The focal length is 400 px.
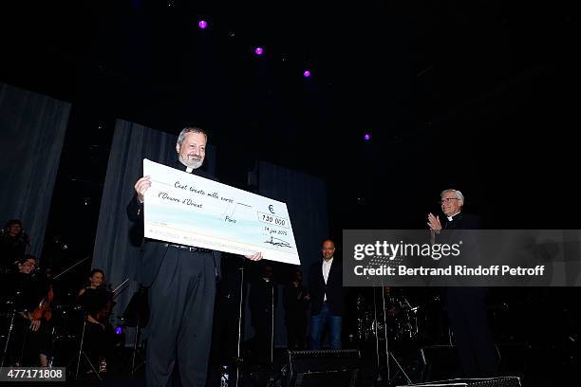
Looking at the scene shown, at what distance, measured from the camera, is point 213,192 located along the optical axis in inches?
97.9

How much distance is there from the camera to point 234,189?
262 centimetres

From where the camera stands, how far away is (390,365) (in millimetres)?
5477

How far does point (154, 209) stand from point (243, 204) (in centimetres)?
66

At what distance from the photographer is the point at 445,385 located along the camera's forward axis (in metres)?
1.96

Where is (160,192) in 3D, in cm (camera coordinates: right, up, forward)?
(-72, 1, 220)

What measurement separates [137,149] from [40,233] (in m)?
2.33

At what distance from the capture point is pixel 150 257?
222cm

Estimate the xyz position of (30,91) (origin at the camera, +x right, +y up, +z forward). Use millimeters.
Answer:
(-4629, 1819, 7051)

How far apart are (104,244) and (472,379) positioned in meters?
6.57

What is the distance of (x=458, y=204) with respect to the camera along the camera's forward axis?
4.08 metres

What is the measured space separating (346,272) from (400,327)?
5.43 ft

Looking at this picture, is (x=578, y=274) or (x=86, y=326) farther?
(x=578, y=274)

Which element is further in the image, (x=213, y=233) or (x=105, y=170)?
(x=105, y=170)

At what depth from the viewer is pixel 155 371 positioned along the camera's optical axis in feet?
6.70

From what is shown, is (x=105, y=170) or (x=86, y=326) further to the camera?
(x=105, y=170)

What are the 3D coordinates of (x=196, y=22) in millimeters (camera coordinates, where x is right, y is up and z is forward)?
(-1351, 2476, 5715)

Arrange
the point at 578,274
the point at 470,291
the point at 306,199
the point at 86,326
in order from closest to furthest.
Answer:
the point at 470,291 → the point at 86,326 → the point at 578,274 → the point at 306,199

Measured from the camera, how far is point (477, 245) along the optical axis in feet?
12.7

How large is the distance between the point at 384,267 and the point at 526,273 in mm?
2639

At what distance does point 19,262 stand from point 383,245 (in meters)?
6.63

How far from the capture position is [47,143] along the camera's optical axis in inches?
277

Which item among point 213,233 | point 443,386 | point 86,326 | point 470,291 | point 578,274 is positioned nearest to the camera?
point 443,386
